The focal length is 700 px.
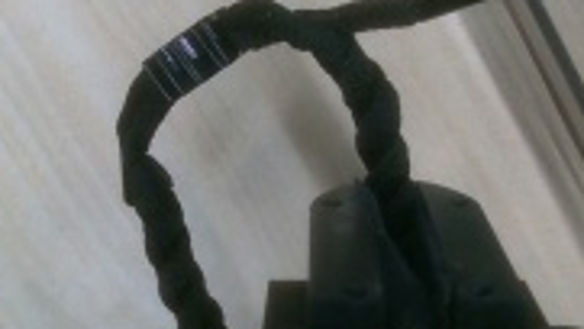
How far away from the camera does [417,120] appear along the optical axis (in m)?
0.143

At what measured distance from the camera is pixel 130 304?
0.158 m

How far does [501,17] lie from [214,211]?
7.1cm

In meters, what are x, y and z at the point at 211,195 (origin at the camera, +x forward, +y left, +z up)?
(0.152, 0.017, -0.007)

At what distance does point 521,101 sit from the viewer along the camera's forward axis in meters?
0.139

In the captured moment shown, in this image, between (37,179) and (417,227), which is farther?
(37,179)

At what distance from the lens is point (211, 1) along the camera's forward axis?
5.73 inches

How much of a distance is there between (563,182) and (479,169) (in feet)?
0.056

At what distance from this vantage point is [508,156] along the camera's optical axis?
141mm

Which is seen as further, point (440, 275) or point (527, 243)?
point (527, 243)

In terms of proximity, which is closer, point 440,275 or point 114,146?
point 440,275

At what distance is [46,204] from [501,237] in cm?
9.9

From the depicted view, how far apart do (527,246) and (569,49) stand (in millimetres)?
41

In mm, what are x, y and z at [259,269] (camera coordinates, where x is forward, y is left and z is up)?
(153, 7, -23)

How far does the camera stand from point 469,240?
8.4 centimetres

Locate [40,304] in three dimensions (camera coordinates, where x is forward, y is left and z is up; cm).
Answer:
(16.1, 5.7, -3.2)

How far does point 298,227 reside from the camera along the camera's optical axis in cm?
15.0

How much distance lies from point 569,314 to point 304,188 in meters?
0.062

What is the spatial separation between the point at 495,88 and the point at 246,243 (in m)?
0.061

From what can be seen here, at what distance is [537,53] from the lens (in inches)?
5.40

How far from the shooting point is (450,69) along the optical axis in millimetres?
140
